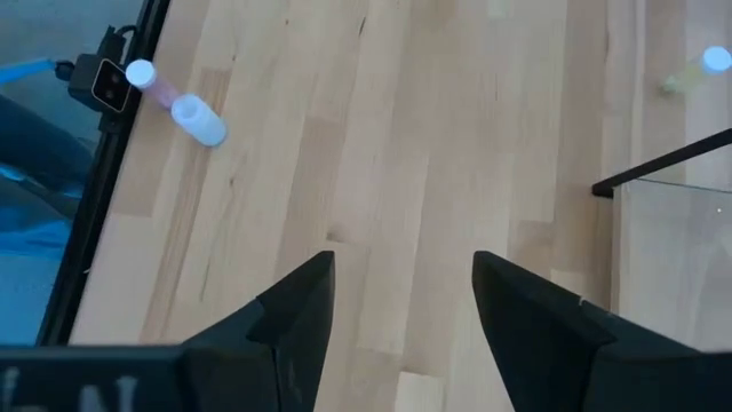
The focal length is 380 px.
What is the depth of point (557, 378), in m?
0.068
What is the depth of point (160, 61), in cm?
42.7
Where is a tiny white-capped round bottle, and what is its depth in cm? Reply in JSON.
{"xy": [195, 116], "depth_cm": 35.0}
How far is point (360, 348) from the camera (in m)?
0.370
